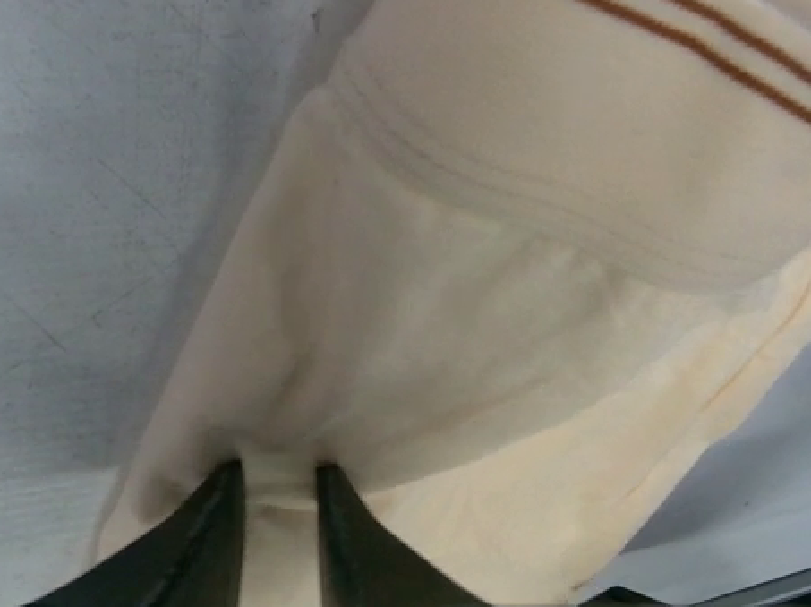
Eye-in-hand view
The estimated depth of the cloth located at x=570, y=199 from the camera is 13.1 cm.
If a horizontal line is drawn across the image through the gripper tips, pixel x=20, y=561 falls below it.
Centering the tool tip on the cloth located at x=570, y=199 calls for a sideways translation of 5.4 cm to the right.
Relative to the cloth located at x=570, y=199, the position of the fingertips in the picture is lower.
